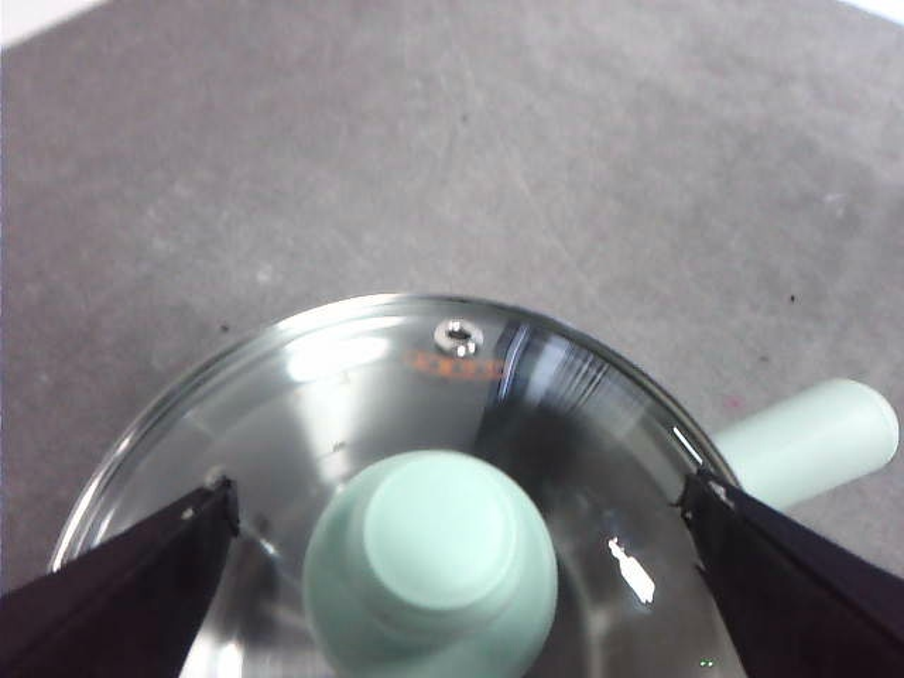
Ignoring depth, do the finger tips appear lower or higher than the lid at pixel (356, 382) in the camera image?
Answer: Lower
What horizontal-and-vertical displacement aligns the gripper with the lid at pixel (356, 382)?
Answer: Left 2.9cm, up 0.1cm
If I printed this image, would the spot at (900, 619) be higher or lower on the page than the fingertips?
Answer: Lower
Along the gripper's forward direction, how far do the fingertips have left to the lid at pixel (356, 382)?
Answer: About 5.0cm
